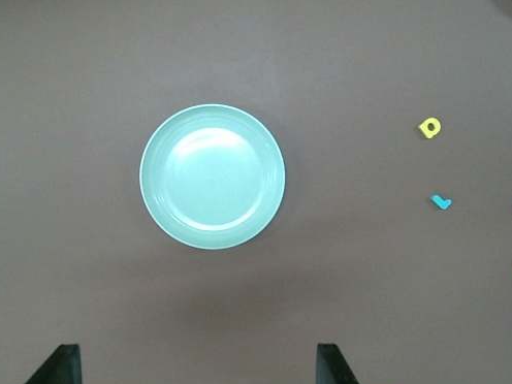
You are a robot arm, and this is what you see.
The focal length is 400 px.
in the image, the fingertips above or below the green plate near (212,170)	Below.
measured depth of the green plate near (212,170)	0.557 metres.
